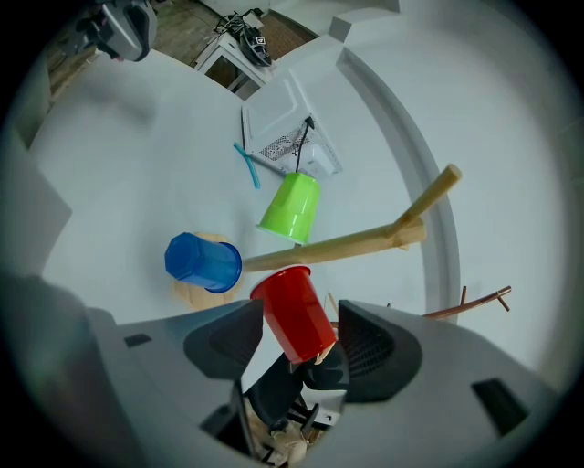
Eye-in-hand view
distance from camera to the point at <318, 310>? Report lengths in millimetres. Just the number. 116
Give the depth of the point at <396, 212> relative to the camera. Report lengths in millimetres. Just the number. 694
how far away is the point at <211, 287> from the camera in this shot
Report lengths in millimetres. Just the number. 149
